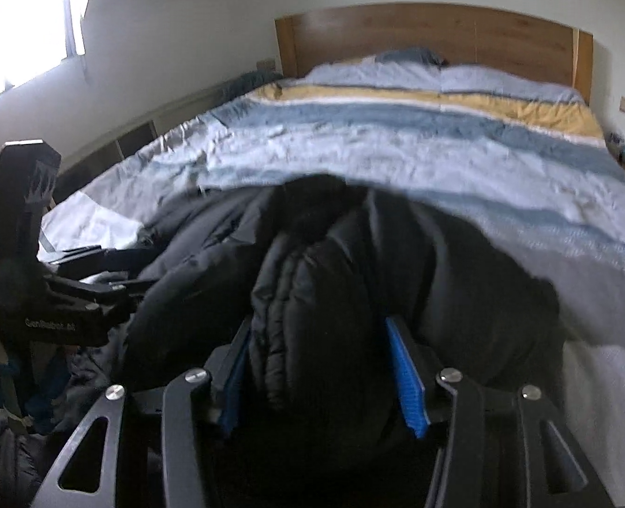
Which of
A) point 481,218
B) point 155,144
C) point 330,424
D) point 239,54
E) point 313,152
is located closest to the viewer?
point 330,424

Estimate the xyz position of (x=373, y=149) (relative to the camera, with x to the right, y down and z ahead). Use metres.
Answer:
(0.140, -0.242, 0.629)

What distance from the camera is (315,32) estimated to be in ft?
4.463

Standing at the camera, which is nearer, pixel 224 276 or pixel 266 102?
pixel 224 276

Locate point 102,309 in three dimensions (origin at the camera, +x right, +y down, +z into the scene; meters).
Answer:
(-0.105, 0.028, 0.114)

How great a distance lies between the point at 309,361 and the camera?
0.343ft

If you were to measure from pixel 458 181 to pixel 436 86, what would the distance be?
83.5 cm

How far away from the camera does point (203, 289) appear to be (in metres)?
0.132

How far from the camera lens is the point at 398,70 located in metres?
1.116

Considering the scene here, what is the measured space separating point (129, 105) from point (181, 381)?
182.8 centimetres

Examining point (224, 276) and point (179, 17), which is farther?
point (179, 17)

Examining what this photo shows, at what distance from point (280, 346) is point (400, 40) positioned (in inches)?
65.24

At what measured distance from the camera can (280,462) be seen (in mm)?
92

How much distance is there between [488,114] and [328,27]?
3.634ft

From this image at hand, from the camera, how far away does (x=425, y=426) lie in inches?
2.52

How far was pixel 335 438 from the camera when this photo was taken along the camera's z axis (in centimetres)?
9.8

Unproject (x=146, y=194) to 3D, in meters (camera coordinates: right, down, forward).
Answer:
(-0.413, -0.144, 0.618)

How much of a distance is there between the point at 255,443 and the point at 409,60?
155.0cm

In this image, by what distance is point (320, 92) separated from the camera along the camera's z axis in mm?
1205

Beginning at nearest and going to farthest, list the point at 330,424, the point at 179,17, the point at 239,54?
the point at 330,424, the point at 179,17, the point at 239,54

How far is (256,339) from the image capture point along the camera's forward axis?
108 millimetres

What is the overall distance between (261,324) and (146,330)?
6.1 cm

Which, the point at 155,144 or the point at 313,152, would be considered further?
the point at 155,144
